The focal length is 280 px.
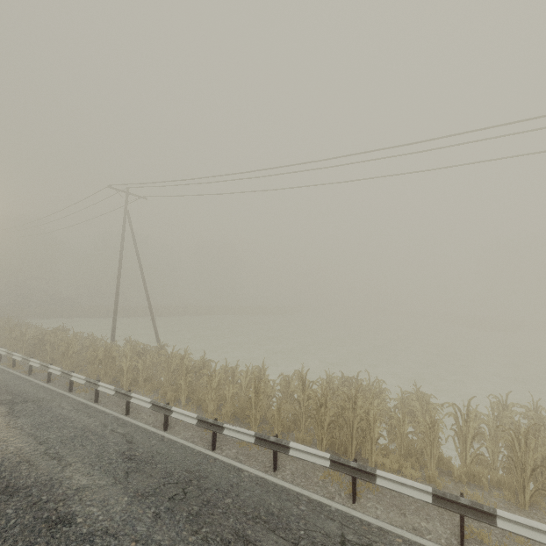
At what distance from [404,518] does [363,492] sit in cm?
96

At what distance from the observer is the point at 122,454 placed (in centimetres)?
739

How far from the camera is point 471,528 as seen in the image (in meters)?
5.61

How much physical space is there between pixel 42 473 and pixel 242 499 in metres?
4.69

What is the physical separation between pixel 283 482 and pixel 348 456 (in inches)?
93.8

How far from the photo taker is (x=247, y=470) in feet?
23.2

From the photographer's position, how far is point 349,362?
22.3 m

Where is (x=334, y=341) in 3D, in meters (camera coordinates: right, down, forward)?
(6.99, 7.86, 31.77)

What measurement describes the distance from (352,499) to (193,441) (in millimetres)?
4726

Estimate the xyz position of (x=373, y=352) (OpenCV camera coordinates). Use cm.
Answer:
(962, 766, 2689)

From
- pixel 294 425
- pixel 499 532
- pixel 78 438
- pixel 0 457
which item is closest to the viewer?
pixel 499 532

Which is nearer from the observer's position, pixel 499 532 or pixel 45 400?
pixel 499 532

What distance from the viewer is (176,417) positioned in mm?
8491

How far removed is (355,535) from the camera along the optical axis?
5202mm

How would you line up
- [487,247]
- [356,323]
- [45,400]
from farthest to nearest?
[487,247] > [356,323] > [45,400]

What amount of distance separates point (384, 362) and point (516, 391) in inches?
322

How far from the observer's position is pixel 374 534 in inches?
208

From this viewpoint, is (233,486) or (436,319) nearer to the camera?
(233,486)

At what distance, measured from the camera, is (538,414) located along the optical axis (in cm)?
923

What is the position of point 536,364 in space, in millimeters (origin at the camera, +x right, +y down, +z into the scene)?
(22738, 7957, 24208)

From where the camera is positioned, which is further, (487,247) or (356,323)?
(487,247)
